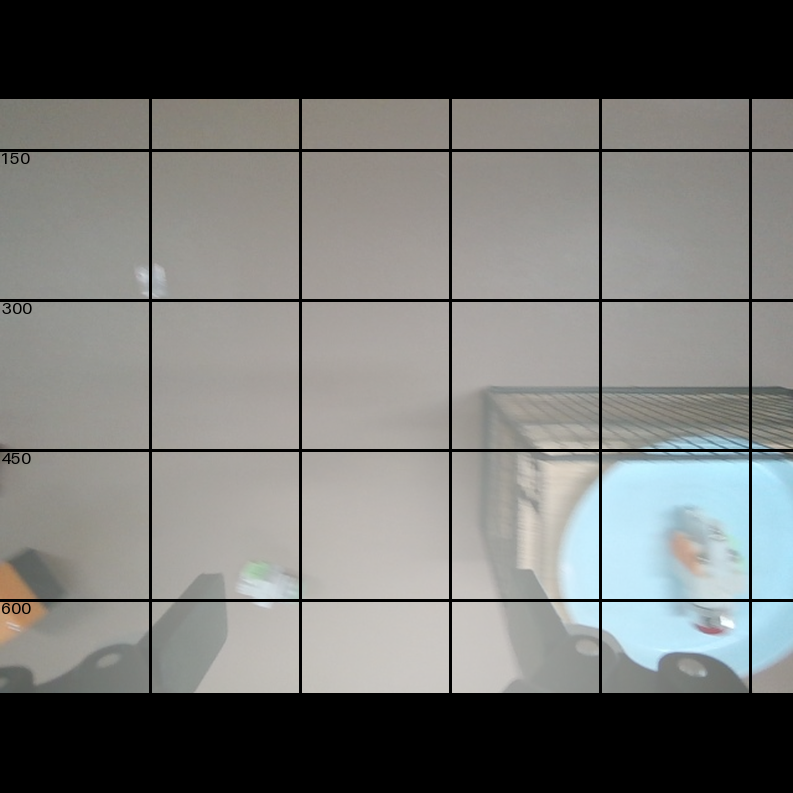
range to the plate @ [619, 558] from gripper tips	26 centimeters
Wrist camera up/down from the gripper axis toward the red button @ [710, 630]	down
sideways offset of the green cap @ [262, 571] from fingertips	14 centimeters to the left
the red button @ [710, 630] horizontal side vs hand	right
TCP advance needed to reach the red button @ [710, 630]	18 centimeters
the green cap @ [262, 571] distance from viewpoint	53 centimeters
